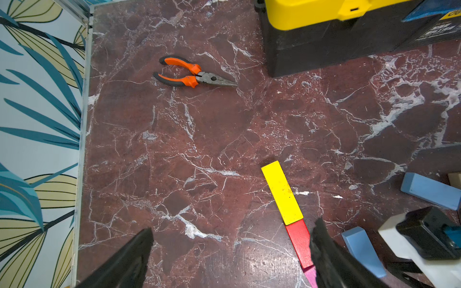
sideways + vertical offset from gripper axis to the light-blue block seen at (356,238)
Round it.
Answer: 18 centimeters to the right, 13 centimeters down.
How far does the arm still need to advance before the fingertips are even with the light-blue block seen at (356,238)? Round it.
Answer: Approx. 9 centimeters.
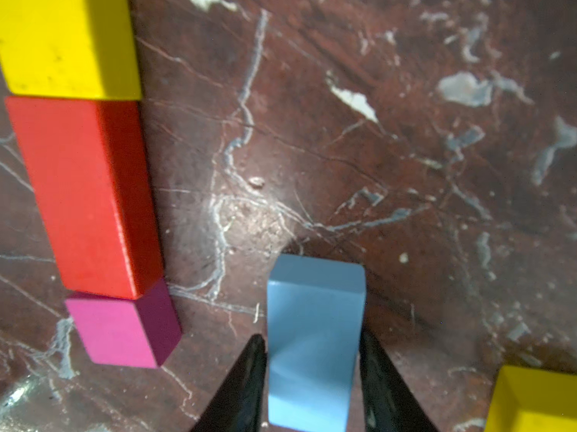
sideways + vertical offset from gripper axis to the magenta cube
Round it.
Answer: 7 centimeters to the left, 1 centimeter up.
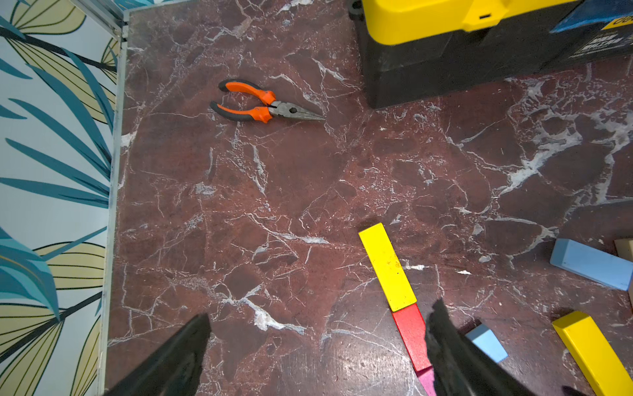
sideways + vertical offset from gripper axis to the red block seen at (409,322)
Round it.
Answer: 10 centimeters to the right, 14 centimeters down.
